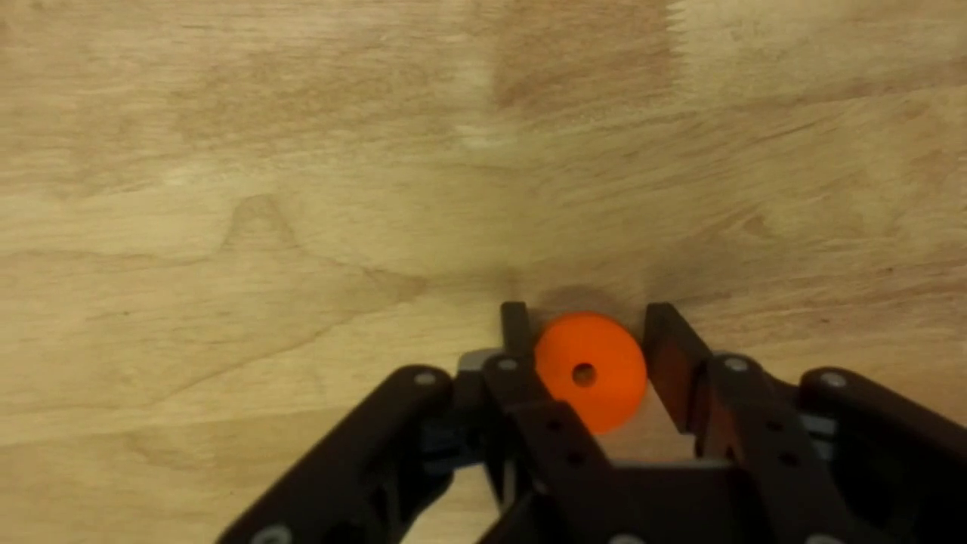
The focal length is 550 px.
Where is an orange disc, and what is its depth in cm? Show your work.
Position in the image: (589, 357)
Opposite edges: (548, 324), (637, 406)
Apparent span = √((637 − 548)² + (406 − 324)²) = 121 px
True span ≈ 3.6 cm
Depth = focal length × true span ÷ apparent span = 550 × 3.6 ÷ 121 = 16.4 cm
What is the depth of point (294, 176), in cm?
17.8
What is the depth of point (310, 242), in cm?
17.9
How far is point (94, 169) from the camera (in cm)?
18.1
